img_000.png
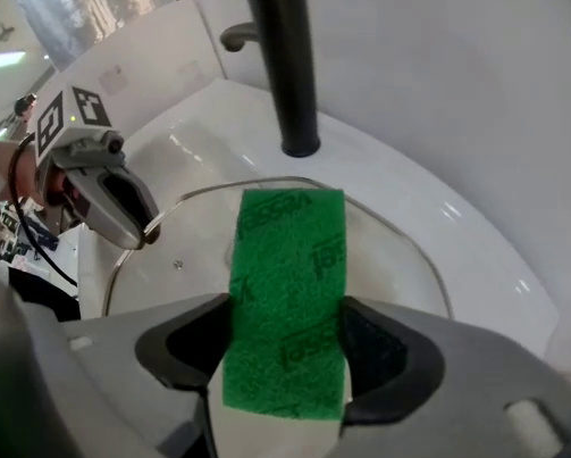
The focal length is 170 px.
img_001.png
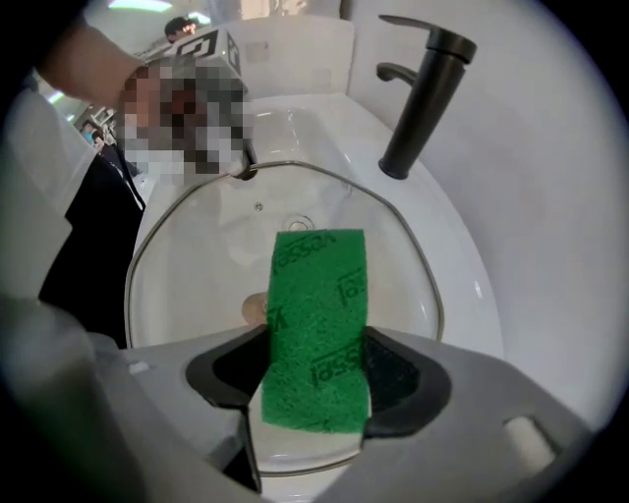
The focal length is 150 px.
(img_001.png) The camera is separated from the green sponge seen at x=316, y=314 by 0.105 m.
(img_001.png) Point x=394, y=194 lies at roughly 0.166 m from the camera.
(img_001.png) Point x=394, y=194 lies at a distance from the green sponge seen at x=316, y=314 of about 0.165 m.
